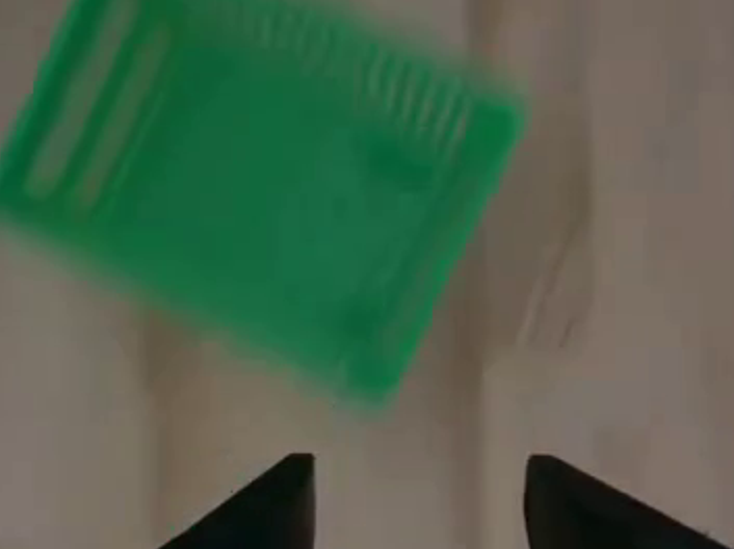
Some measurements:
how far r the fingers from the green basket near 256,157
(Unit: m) 0.204
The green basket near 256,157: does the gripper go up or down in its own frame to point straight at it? up
